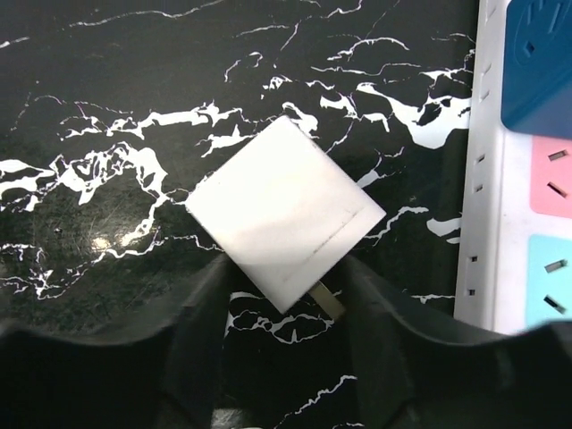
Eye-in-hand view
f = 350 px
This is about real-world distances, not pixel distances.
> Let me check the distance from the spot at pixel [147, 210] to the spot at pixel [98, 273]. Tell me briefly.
Roughly 4 centimetres in a straight line.
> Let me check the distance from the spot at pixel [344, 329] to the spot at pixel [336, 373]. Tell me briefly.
Roughly 2 centimetres in a straight line.
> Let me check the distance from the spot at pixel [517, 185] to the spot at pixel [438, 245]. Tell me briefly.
Roughly 4 centimetres in a straight line.
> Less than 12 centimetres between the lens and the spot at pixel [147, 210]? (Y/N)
N
